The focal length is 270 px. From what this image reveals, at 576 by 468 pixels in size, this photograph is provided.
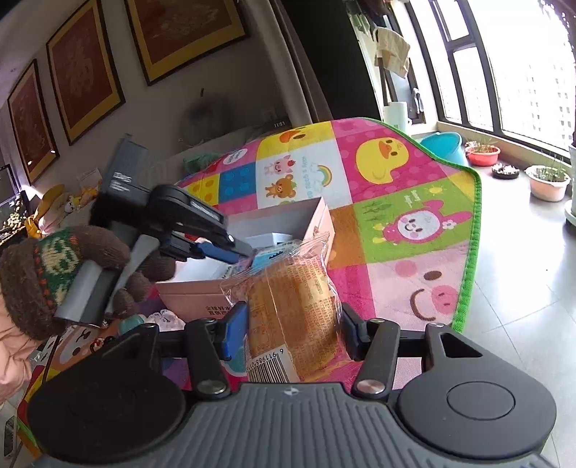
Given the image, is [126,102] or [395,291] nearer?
[395,291]

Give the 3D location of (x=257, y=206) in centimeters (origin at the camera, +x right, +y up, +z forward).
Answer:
(-6.7, 6.2, 59.2)

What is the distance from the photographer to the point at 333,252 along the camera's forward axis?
388 millimetres

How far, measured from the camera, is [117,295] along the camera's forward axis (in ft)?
0.649

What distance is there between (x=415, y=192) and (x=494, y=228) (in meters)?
1.071

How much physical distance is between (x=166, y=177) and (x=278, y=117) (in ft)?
2.256

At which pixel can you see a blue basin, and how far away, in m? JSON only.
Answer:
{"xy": [443, 146], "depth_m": 1.053}

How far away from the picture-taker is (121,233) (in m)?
0.224

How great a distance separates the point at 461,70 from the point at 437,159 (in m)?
2.786

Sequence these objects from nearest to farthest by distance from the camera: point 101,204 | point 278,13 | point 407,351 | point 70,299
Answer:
point 407,351 < point 70,299 < point 101,204 < point 278,13

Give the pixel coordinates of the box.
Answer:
(316,224)

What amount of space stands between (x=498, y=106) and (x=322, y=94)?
203.0 centimetres

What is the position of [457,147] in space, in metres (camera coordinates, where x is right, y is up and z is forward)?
(0.730, 0.380, 0.959)

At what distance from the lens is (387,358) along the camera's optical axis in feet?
0.220

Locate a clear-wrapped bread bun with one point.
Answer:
(295,307)

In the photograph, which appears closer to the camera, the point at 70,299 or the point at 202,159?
the point at 70,299

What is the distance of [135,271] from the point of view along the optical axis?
223 mm

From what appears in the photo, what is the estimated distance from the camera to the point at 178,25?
3.800ft

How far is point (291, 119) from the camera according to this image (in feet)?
3.111

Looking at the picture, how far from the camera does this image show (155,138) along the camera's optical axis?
149.2 cm
